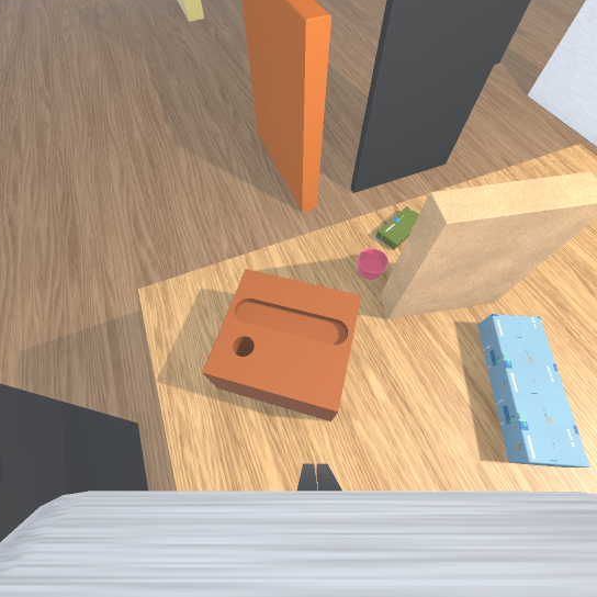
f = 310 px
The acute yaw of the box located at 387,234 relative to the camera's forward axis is 45 degrees.
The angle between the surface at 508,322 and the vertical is 90 degrees.
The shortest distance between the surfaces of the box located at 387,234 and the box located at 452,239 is 81 millimeters.
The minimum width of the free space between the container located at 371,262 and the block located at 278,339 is 76 millimeters.
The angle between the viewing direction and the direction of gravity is 28 degrees.
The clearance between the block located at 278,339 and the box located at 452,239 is 53 millimeters.
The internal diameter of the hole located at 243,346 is 25 millimeters.
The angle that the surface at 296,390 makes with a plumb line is 90 degrees.
